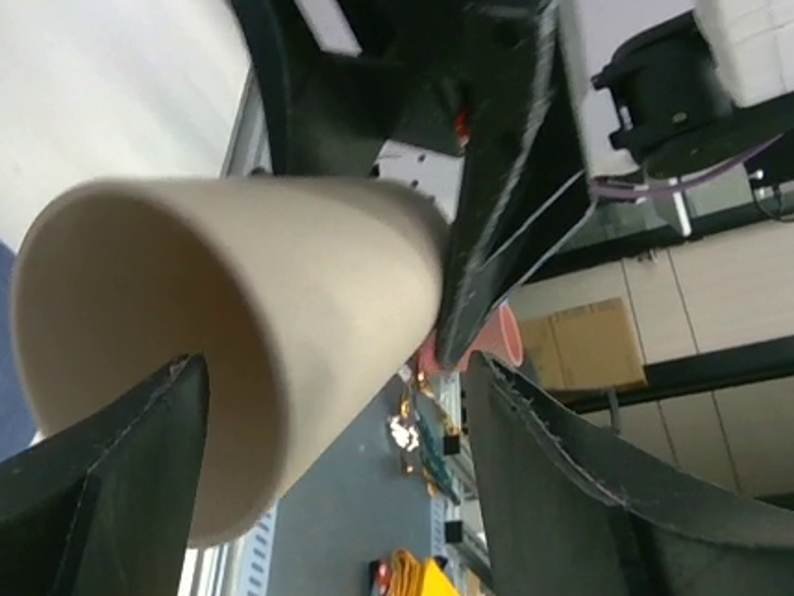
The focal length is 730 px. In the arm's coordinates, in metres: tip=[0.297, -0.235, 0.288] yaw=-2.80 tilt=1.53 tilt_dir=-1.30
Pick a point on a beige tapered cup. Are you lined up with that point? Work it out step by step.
Beige tapered cup: at (302, 280)
Spot straight below the gripper: (317, 374)
Gap right in the image ≈ -0.007 m
Gap up in the image ≈ 0.019 m
Image right, in the arm's axes = (cos(yaw), sin(yaw)) = (cos(-2.80), sin(-2.80)) = (-0.942, -0.335)
Image up, in the arm's axes = (-sin(yaw), cos(yaw)) = (0.335, -0.942)
Move = gap right · image right + gap up · image up = -0.007 · (-0.942, -0.335) + 0.019 · (0.335, -0.942) = (0.013, -0.016) m
Target = tip + move = (0.297, -0.235) + (0.013, -0.016) = (0.310, -0.251) m
Length of the move = √(0.013² + (-0.016)²) = 0.021 m
Lined up (within 0.02 m)? 0.021 ≥ 0.02, so no
